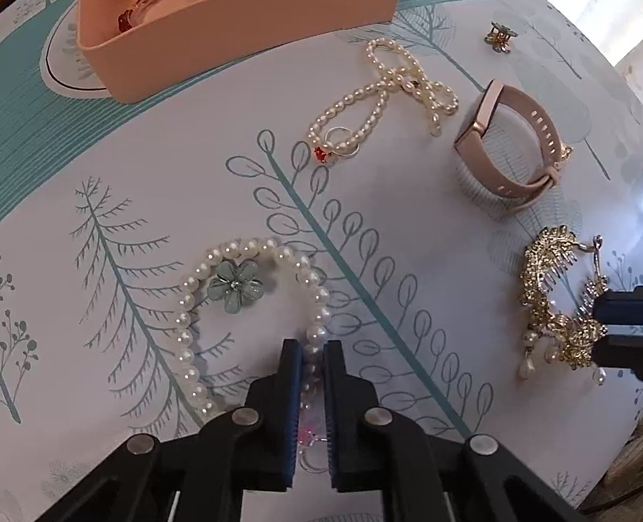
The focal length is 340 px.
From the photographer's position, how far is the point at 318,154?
14.2cm

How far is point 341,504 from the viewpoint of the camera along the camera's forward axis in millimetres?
115

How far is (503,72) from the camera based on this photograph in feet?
0.565

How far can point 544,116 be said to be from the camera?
0.147 metres

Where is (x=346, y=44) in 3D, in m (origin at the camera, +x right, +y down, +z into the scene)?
(0.015, -0.122, 0.166)

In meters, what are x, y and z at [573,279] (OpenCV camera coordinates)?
(0.131, 0.010, 0.144)

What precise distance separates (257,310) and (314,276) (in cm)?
2.6

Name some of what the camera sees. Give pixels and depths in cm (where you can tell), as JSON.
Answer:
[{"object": "small gold clip", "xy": [499, 38], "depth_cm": 17.2}, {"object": "ring", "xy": [336, 147]}, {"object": "green flower", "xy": [235, 287], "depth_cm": 13.2}, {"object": "white pearl necklace", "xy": [184, 321]}, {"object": "small-pearl strand", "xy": [395, 85]}, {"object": "pink watch", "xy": [507, 146], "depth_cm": 15.8}]

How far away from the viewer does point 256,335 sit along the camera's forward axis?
12.9 centimetres

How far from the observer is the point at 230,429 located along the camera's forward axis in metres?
0.073

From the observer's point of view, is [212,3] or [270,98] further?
[270,98]

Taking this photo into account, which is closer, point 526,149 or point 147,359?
point 147,359

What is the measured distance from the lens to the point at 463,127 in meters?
0.157

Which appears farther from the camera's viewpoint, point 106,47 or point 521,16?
point 521,16

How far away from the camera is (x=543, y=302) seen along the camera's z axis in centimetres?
13.2

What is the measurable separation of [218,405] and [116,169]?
118 mm

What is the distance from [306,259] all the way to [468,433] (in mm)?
103

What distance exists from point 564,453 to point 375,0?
0.874 ft
